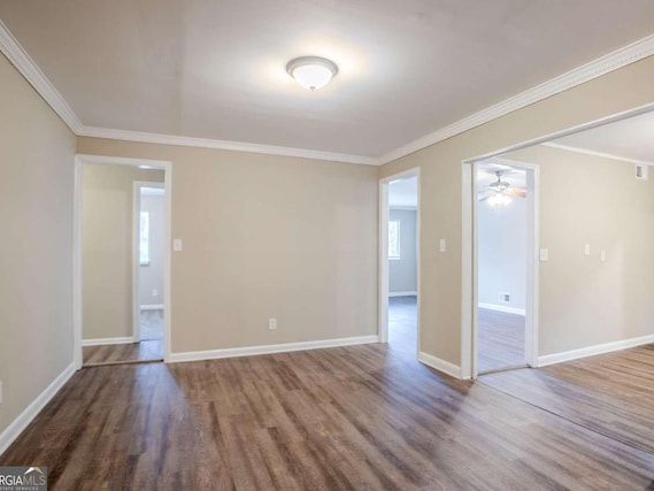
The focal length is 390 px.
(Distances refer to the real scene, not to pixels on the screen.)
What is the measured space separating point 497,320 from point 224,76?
233 inches

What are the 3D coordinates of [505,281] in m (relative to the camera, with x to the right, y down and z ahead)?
(3.61, 0.72, 7.68)

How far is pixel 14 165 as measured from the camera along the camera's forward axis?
253 cm

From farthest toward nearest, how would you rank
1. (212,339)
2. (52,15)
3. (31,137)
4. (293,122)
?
(212,339) → (293,122) → (31,137) → (52,15)

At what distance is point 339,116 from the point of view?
3543 millimetres

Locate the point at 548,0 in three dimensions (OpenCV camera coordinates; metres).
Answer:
(1.07, -1.18, 1.83)

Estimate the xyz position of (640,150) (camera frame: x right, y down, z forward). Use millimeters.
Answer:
(3625, -1101, 4325)

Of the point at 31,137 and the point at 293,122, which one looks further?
the point at 293,122

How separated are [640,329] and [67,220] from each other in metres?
6.70

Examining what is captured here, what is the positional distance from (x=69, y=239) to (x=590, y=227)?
5592mm

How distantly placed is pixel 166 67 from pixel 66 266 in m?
2.24

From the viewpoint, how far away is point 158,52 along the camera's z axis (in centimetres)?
241

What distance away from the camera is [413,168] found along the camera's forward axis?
4.45 meters

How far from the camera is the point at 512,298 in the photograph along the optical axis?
7.49m

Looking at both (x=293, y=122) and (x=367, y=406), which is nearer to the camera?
(x=367, y=406)

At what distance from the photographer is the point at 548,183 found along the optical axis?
13.6ft

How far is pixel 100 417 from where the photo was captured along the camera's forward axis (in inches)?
113

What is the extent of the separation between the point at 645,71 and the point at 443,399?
8.70ft

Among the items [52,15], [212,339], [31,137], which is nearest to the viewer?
[52,15]

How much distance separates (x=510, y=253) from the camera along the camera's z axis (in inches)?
300

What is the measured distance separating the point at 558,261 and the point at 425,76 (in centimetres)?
276

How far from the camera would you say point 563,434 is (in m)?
2.57
